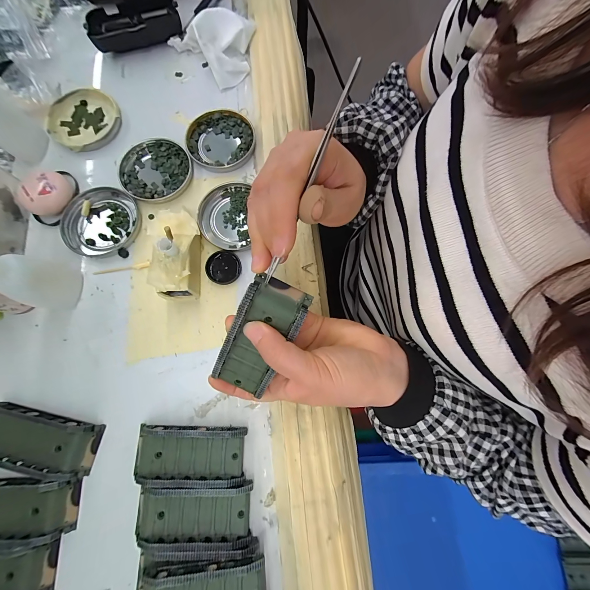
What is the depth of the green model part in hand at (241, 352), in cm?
18.8
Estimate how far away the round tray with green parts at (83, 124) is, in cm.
30.6
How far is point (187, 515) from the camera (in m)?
0.207
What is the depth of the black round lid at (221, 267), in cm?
26.9
